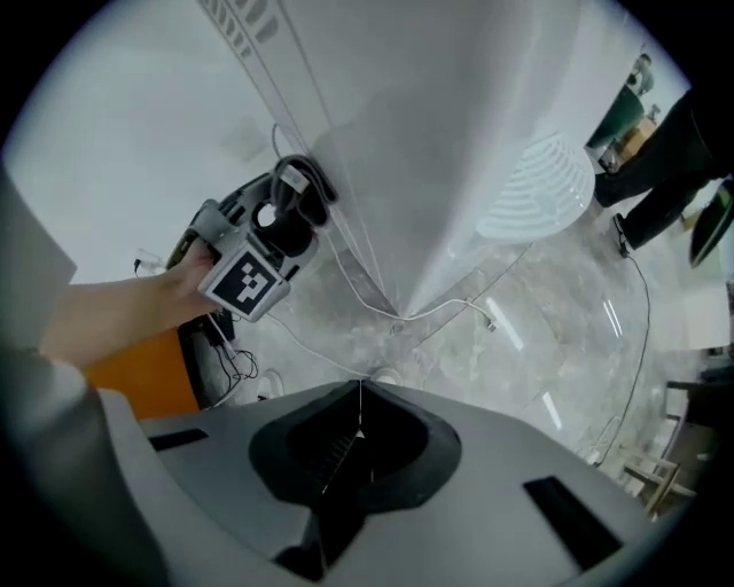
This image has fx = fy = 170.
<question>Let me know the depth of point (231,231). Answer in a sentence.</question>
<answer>That's 129 mm.</answer>
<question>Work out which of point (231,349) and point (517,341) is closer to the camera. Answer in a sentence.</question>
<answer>That's point (517,341).</answer>
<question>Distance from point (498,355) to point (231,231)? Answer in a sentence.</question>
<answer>They're about 628 mm apart.</answer>
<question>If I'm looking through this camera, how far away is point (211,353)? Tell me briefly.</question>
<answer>619 mm from the camera.</answer>
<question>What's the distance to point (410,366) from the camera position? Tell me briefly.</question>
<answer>Depth: 469 mm.</answer>
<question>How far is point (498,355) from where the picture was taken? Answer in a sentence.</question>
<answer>It's roughly 418 mm from the lens.</answer>
